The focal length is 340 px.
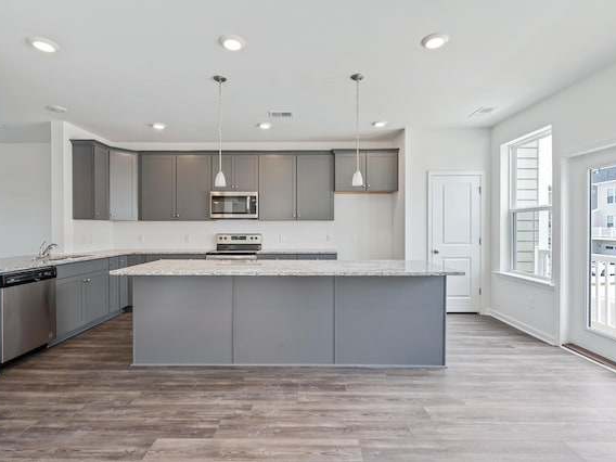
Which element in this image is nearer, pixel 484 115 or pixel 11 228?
pixel 484 115

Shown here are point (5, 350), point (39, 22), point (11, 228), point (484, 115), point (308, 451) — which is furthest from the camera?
point (11, 228)

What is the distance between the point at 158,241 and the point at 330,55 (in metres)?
4.16

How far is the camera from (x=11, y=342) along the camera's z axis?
2.91 metres

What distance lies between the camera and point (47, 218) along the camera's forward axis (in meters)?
5.44

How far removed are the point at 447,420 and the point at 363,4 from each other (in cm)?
269

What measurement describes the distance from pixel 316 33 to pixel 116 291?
4.19m

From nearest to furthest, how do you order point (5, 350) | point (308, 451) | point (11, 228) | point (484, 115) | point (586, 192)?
point (308, 451)
point (5, 350)
point (586, 192)
point (484, 115)
point (11, 228)

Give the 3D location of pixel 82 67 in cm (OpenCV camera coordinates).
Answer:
(-195, -141, 288)

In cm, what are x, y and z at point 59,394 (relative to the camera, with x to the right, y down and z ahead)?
(-185, 121, 247)

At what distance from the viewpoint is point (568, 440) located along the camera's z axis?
1.99m

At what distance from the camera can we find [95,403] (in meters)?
2.33

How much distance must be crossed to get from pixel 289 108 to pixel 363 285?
2.25 meters

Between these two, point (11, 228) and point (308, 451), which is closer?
point (308, 451)

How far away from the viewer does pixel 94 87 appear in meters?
3.29

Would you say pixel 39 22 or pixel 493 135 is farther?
pixel 493 135

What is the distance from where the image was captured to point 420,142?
15.9 ft

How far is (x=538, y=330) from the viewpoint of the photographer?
3.86 m

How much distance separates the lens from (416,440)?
198cm

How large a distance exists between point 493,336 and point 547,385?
122 centimetres

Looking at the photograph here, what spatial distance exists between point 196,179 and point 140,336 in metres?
2.87

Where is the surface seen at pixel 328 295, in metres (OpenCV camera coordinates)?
(0.18, 0.58, 3.03)

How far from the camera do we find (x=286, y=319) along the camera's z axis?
3.02m
